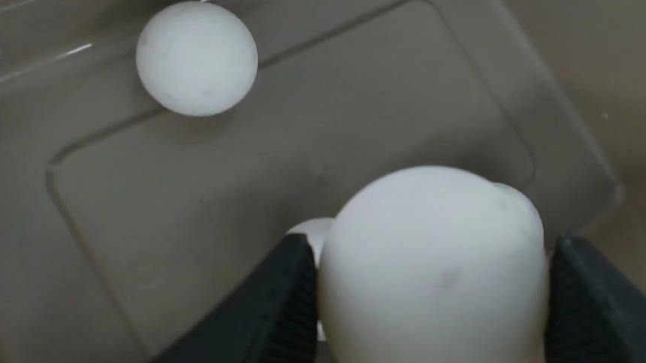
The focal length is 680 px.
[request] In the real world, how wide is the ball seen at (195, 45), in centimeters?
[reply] 3.9 cm
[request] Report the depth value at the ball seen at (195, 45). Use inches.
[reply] 8.7 in
